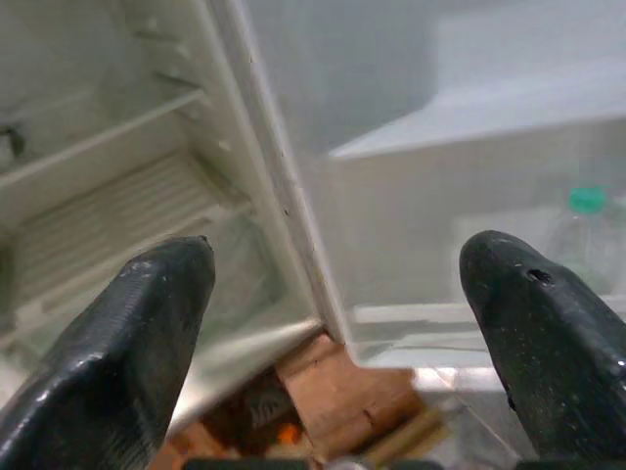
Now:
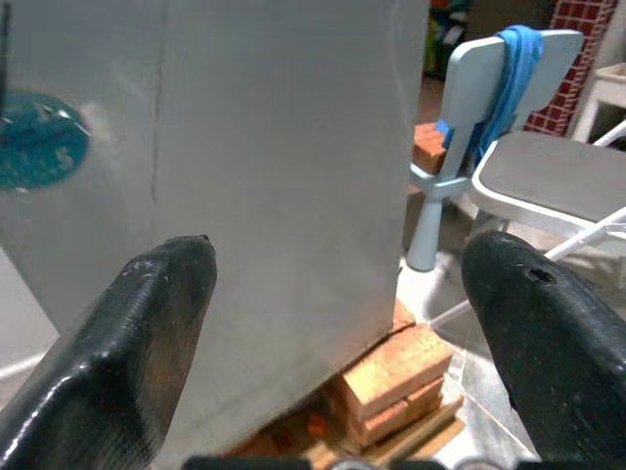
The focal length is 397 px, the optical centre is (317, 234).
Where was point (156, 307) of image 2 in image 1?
on the gripper
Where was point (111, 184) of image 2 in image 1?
out of view
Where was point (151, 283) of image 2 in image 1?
on the gripper
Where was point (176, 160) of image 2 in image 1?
out of view
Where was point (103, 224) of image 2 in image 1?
out of view
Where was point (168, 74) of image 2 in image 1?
out of view
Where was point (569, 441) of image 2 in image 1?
on the gripper
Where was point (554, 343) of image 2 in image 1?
on the gripper
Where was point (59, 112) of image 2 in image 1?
out of view
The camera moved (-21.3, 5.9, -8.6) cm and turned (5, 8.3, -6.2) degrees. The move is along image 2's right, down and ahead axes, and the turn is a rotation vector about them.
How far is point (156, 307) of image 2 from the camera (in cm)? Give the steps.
Match in image 1: it moves with the camera, so can't triangulate
Depth by eye ≈ 6.7 cm
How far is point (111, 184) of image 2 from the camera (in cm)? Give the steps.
Match in image 1: out of view, so can't triangulate
Depth by eye ≈ 30.1 cm
